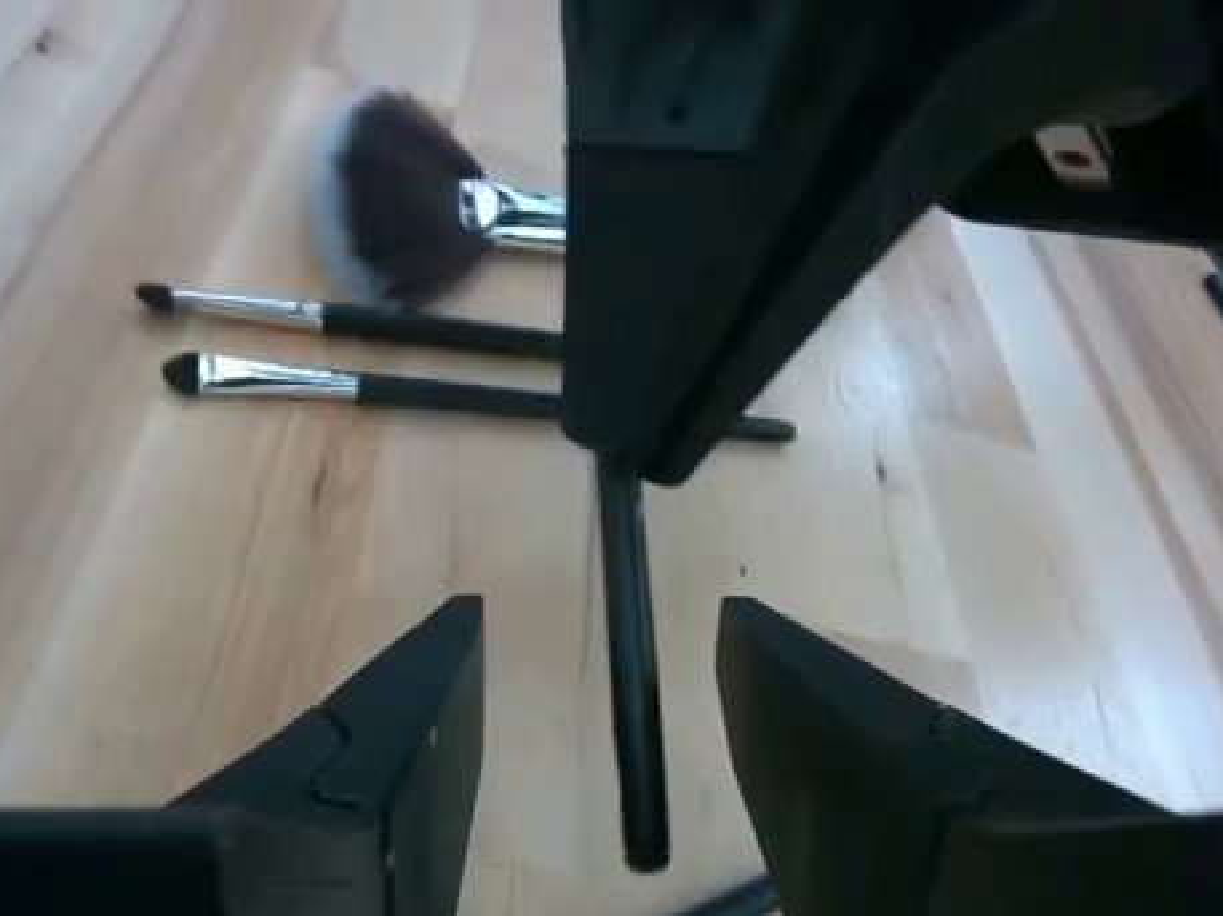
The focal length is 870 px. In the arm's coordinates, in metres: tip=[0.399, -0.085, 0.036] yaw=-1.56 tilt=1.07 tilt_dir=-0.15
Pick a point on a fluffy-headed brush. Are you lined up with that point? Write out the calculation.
Fluffy-headed brush: pixel (412, 214)
Going straight down, the gripper lands at: (512, 783)
Error right in the picture ≈ -0.032 m
Error up in the picture ≈ 0.127 m
Picture right, in the arm's axes = (cos(yaw), sin(yaw)) = (cos(-1.56), sin(-1.56)) = (0.011, -1.000)
Picture up, in the arm's axes = (-sin(yaw), cos(yaw)) = (1.000, 0.011)
Move = error right × picture right + error up × picture up = -0.032 × (0.011, -1.000) + 0.127 × (1.000, 0.011) = (0.127, 0.033) m
Target = tip + move = (0.399, -0.085) + (0.127, 0.033) = (0.526, -0.052) m
Length of the move = √(0.127² + 0.033²) = 0.131 m
Lined up (within 0.02 m)? 0.131 ≥ 0.02, so no
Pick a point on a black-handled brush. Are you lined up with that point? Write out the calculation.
Black-handled brush: pixel (359, 321)
Going straight down, the gripper lands at: (512, 783)
Error right in the picture ≈ -0.039 m
Error up in the picture ≈ 0.095 m
Picture right, in the arm's axes = (cos(yaw), sin(yaw)) = (cos(-1.56), sin(-1.56)) = (0.011, -1.000)
Picture up, in the arm's axes = (-sin(yaw), cos(yaw)) = (1.000, 0.011)
Move = error right × picture right + error up × picture up = -0.039 × (0.011, -1.000) + 0.095 × (1.000, 0.011) = (0.095, 0.040) m
Target = tip + move = (0.399, -0.085) + (0.095, 0.040) = (0.494, -0.045) m
Length of the move = √(0.095² + 0.040²) = 0.103 m
Lined up (within 0.02 m)? 0.103 ≥ 0.02, so no
